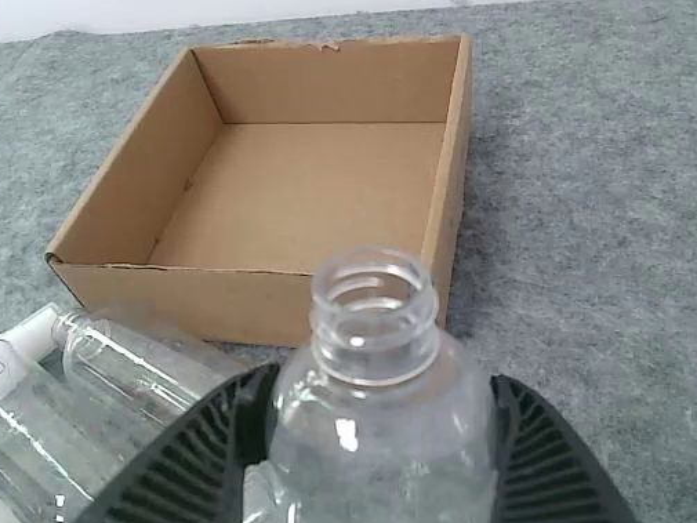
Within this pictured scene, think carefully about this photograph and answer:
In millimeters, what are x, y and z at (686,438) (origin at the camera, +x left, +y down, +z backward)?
(-134, 70, -248)

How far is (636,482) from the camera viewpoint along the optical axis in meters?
0.24

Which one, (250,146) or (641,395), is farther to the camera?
(250,146)

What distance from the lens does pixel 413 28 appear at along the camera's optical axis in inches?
19.25

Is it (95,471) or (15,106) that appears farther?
(15,106)

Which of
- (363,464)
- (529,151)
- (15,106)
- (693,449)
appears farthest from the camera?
(15,106)

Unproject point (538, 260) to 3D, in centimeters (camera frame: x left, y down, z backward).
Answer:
(-9.7, -0.1, -32.0)

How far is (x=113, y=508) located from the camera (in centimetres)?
8.8

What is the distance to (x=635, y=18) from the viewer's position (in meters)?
0.43

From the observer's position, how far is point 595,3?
44.9 centimetres

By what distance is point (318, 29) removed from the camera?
0.52 meters

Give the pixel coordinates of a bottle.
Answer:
(376,347)

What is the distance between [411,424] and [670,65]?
1.238 ft

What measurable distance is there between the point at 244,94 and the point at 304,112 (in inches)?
1.60

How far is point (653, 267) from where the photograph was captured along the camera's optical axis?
304mm

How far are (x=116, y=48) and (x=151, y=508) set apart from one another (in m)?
0.54

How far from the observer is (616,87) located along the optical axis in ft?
1.29

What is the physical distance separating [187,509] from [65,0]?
607mm
